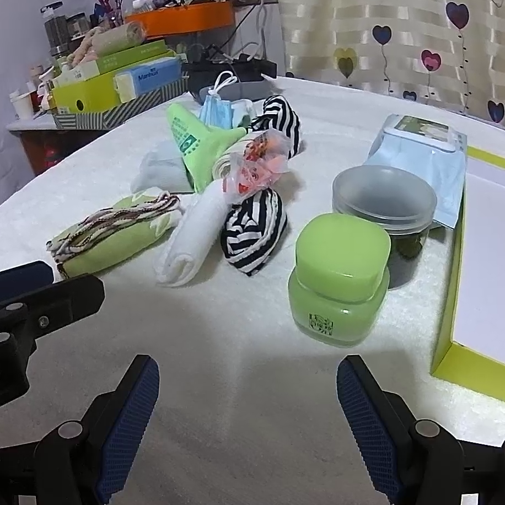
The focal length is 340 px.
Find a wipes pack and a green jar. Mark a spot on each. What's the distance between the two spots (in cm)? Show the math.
Wipes pack: at (426, 148), depth: about 22.8 cm
Green jar: at (337, 285), depth: about 15.9 cm
Gap in the image plane: about 14.5 cm
Depth gap = 22.8 - 15.9 = 6.9 cm
Straight-line distance = sqrt(gap in the image plane^2 + depth gap^2) = sqrt(14.5^2 + 6.9^2) = 16.1 cm
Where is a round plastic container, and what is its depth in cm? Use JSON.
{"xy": [392, 198], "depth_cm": 19.8}
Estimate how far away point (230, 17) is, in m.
0.756
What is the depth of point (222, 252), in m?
0.261
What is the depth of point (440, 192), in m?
0.221
